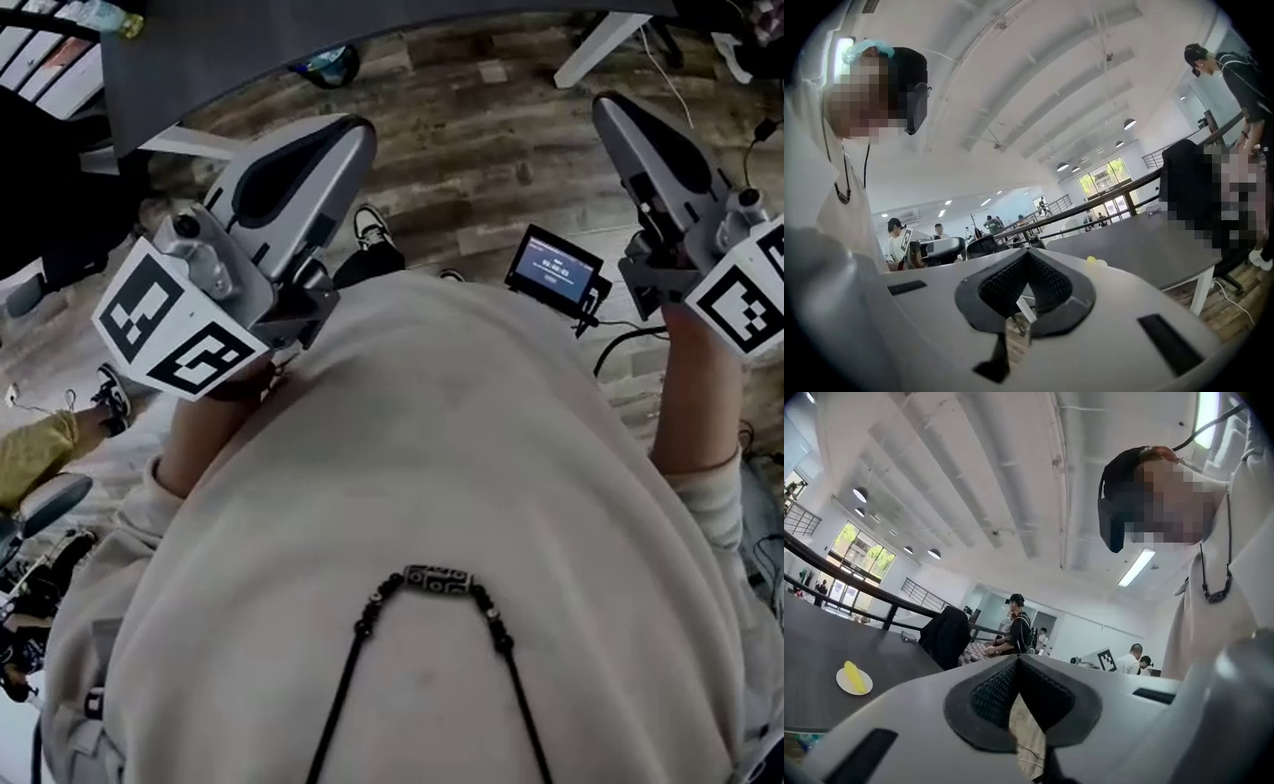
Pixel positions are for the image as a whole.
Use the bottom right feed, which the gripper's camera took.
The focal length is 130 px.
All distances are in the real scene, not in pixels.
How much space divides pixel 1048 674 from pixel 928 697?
68mm

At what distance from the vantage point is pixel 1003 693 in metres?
0.077

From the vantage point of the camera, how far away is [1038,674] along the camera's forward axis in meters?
0.078

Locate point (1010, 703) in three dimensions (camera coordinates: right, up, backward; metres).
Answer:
(-0.014, -0.096, -0.085)

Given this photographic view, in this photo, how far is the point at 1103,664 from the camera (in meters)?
0.242

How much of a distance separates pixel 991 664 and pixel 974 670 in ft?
0.046

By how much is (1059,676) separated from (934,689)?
0.230ft

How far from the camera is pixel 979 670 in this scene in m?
0.072

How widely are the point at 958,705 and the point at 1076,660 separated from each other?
316mm

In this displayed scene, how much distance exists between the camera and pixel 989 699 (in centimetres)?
6.2

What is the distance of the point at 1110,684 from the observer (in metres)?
0.054

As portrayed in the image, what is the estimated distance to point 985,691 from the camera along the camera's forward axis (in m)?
0.060

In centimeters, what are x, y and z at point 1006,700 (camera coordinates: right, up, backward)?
(-1.6, -8.6, -7.8)

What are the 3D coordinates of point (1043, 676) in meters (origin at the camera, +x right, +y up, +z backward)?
(0.010, -0.057, -0.073)

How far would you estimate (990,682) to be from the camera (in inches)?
2.61

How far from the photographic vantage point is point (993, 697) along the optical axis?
0.066 meters
